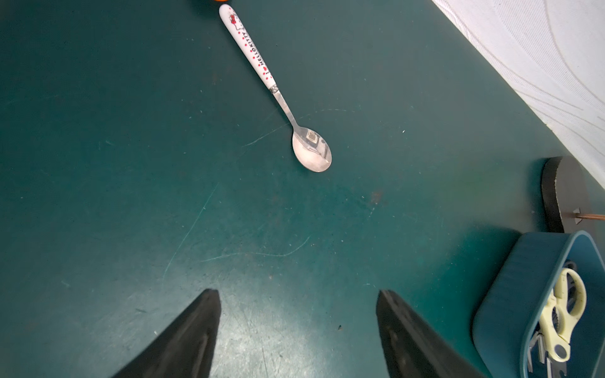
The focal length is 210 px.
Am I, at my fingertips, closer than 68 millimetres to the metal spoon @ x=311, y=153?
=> no
